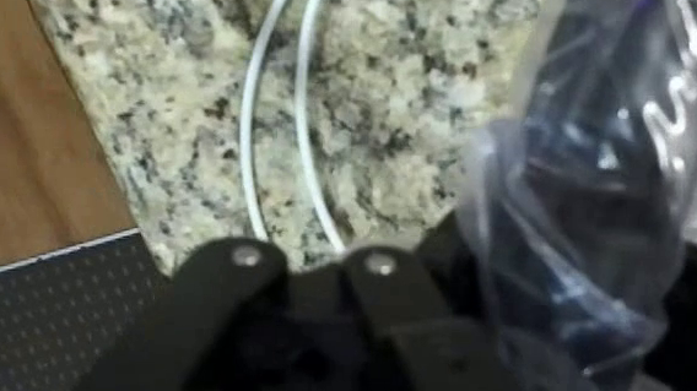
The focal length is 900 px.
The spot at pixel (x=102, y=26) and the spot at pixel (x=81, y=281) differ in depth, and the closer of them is the spot at pixel (x=102, y=26).
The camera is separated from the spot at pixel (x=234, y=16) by 9.6 in.
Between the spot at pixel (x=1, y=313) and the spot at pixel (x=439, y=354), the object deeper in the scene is the spot at pixel (x=1, y=313).
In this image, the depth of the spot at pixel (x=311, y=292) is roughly 4.8 in.
